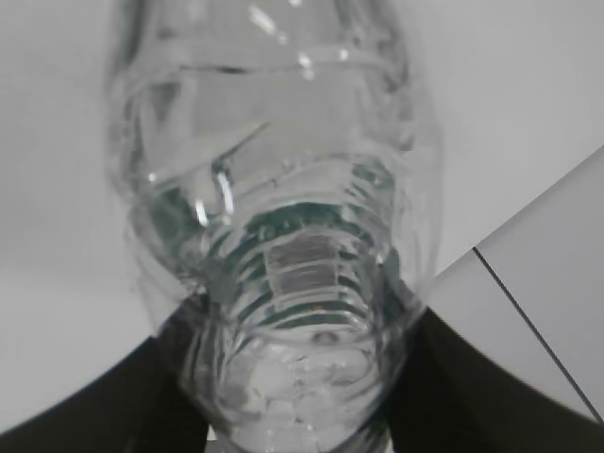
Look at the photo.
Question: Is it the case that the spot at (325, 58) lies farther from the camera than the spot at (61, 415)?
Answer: Yep

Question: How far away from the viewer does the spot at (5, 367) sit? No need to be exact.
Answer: Around 14 inches

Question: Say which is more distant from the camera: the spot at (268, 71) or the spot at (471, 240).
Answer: The spot at (471, 240)

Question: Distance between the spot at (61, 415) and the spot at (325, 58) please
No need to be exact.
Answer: Around 9 inches

